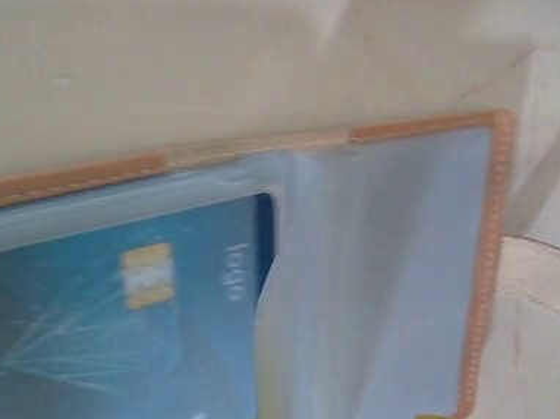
[request] between the point at x=433, y=158 and the point at x=219, y=248 which is further from camera
[reply] The point at x=433, y=158.
[request] Work out which of the point at x=387, y=52 and the point at x=181, y=302 is closer to the camera.
[reply] The point at x=181, y=302.
[request] Checking: how far is the point at x=546, y=53 from my camera right now?
[reply] 16.3cm.
[request] I want to know how far the point at x=395, y=368 is from the camera.
[reply] 14.9cm.
[request] How far is the blue credit card at x=106, y=334 from me, looking through this camera?
[reply] 10.0cm.
